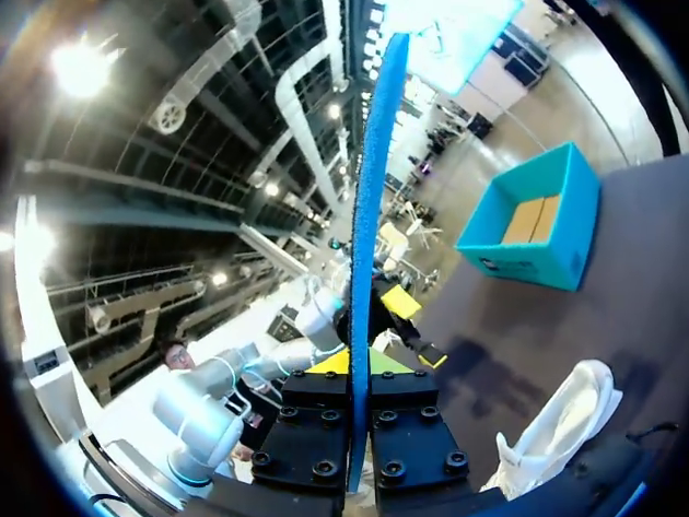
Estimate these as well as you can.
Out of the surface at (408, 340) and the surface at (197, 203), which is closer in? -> The surface at (408, 340)
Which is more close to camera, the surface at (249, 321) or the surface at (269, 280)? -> The surface at (249, 321)
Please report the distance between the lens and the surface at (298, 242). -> ~7.41 m
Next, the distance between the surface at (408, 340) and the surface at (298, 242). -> ~7.30 m
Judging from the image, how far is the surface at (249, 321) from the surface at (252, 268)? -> ~2.73 m
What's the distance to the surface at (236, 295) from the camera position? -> ~7.35 m
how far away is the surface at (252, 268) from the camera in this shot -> ~7.31 m
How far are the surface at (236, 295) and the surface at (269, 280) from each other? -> ~1.36 m
